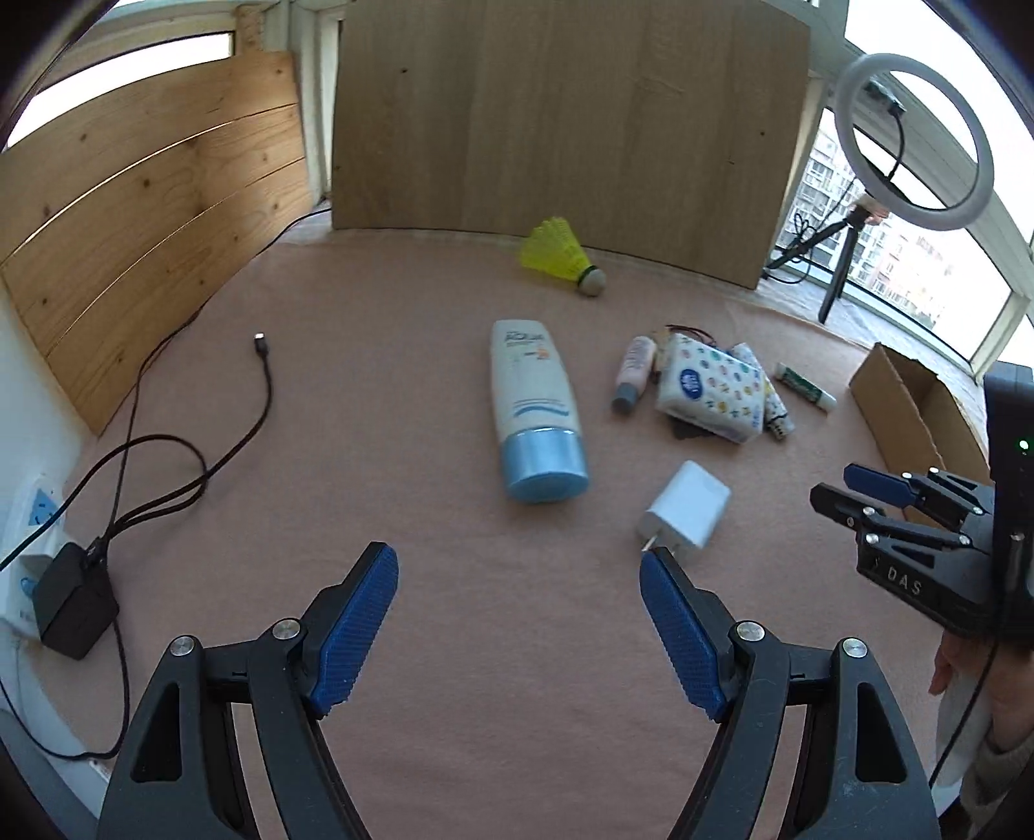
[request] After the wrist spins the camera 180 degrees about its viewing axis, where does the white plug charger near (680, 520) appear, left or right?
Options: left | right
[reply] left
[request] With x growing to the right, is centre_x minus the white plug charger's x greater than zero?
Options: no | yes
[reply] no
